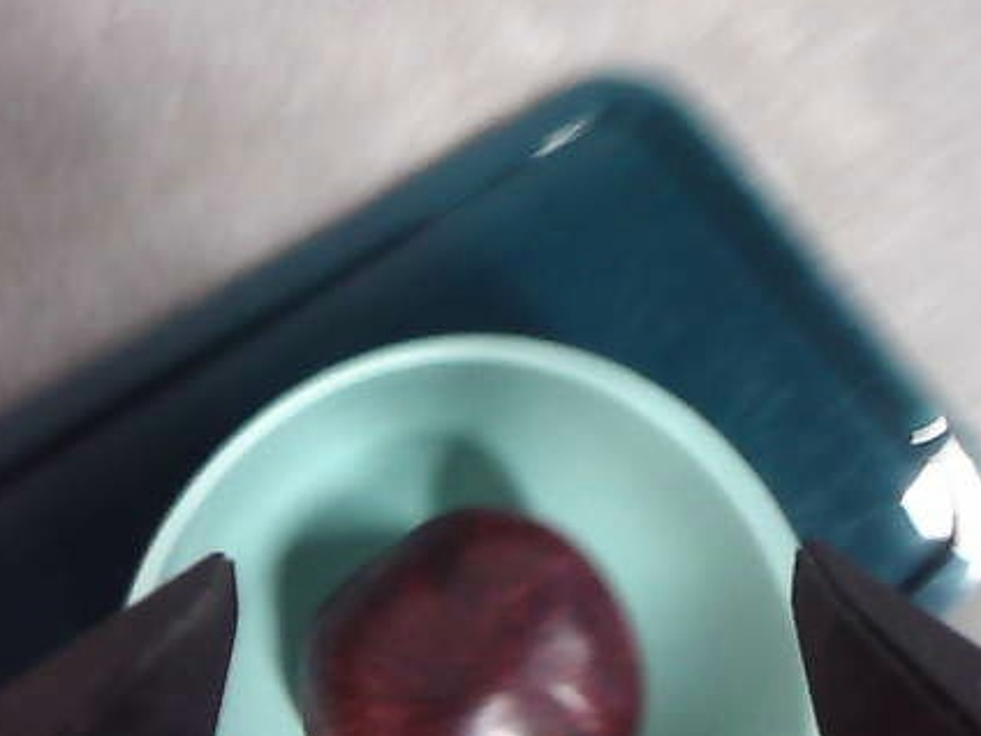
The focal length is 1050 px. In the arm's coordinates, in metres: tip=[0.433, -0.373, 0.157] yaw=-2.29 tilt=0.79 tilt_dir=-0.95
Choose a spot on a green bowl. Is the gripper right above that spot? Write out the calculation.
Green bowl: at (417, 429)
Going straight down, the gripper lands at: (451, 635)
Offset right in the picture ≈ -0.001 m
Offset up in the picture ≈ 0.047 m
Picture right, in the arm's axes = (cos(yaw), sin(yaw)) = (cos(-2.29), sin(-2.29)) = (-0.659, -0.752)
Picture up, in the arm's axes = (-sin(yaw), cos(yaw)) = (0.752, -0.659)
Move = offset right * picture right + offset up * picture up = -0.001 * (-0.659, -0.752) + 0.047 * (0.752, -0.659) = (0.036, -0.030) m
Target = tip + move = (0.433, -0.373) + (0.036, -0.030) = (0.469, -0.403) m
Length of the move = sqrt(0.036^2 + (-0.030)^2) = 0.047 m
Lined up (within 0.02 m)? 0.047 >= 0.02, so no
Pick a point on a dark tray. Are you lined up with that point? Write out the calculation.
Dark tray: at (591, 225)
Going straight down, the gripper lands at: (451, 635)
Offset right in the picture ≈ 0.043 m
Offset up in the picture ≈ 0.110 m
Picture right, in the arm's axes = (cos(yaw), sin(yaw)) = (cos(-2.29), sin(-2.29)) = (-0.659, -0.752)
Picture up, in the arm's axes = (-sin(yaw), cos(yaw)) = (0.752, -0.659)
Move = offset right * picture right + offset up * picture up = 0.043 * (-0.659, -0.752) + 0.110 * (0.752, -0.659) = (0.054, -0.105) m
Target = tip + move = (0.433, -0.373) + (0.054, -0.105) = (0.487, -0.478) m
Length of the move = sqrt(0.054^2 + (-0.105)^2) = 0.118 m
Lined up (within 0.02 m)? 0.118 >= 0.02, so no
